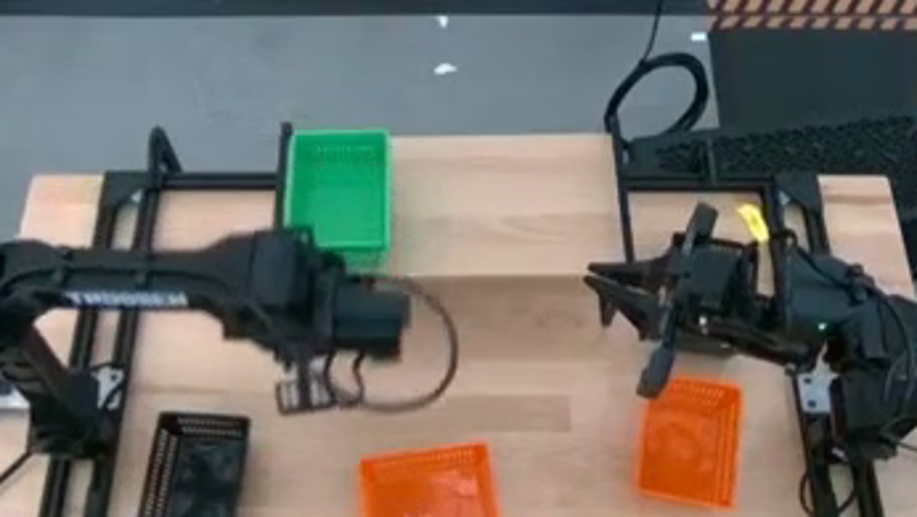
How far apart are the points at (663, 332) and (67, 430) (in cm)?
62.8
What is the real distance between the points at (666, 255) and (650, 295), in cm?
4.0
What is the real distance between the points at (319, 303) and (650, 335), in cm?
29.7
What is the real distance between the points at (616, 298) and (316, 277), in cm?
27.0
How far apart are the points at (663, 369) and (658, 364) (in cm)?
0.6
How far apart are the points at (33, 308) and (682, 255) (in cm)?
54.3
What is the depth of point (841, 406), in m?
0.922
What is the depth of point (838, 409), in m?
0.923
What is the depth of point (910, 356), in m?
0.711
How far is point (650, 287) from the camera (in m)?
0.790
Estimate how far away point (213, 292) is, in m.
0.634
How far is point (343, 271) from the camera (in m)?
0.792
